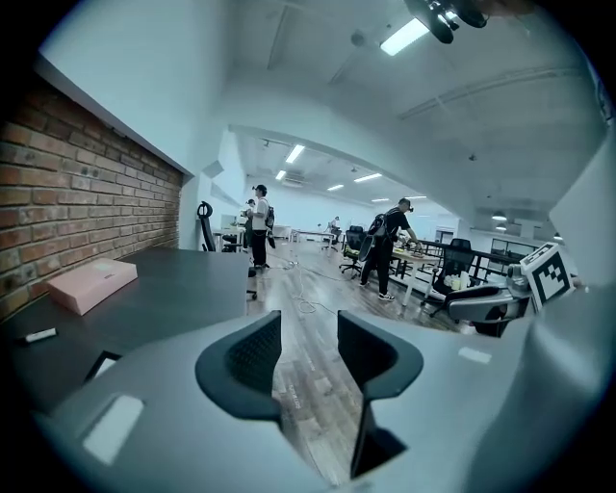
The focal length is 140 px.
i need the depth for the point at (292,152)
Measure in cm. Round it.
325 cm.

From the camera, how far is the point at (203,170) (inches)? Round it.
49 in.

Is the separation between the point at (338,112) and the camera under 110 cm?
Nope.

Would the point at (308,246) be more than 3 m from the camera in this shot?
Yep.

